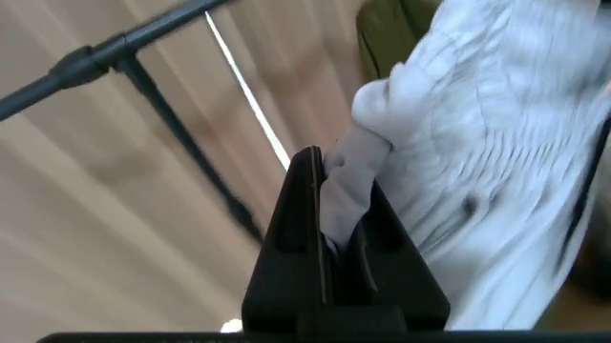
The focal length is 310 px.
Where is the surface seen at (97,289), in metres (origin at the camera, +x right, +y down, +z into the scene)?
(-0.552, 0.322, 0.832)

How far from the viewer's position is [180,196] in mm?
728

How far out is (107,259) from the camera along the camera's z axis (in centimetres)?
78.3

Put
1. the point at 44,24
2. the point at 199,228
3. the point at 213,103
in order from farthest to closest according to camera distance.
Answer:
the point at 199,228 → the point at 213,103 → the point at 44,24

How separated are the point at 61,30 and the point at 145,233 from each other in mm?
476

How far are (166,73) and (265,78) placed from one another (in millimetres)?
180

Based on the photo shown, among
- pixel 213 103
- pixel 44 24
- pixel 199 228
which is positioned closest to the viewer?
pixel 44 24

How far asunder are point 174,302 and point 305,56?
846mm

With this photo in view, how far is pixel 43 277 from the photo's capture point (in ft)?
2.481

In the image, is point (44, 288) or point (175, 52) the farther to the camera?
point (44, 288)

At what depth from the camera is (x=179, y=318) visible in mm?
1038

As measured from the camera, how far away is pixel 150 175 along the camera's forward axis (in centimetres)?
67.5

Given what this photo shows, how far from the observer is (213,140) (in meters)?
0.670

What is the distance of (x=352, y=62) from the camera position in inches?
25.56

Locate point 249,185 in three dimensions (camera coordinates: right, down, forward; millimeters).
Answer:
(-129, 37, 762)

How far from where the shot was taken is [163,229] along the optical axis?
30.57 inches

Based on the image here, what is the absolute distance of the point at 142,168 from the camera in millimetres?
658

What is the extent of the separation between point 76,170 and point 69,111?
0.126 metres

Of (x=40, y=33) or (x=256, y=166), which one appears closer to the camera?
(x=40, y=33)

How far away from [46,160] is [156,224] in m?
0.263

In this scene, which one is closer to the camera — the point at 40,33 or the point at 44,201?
the point at 40,33

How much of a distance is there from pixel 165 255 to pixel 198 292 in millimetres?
212

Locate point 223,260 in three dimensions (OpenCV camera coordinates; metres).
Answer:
(-0.231, 0.266, 0.913)
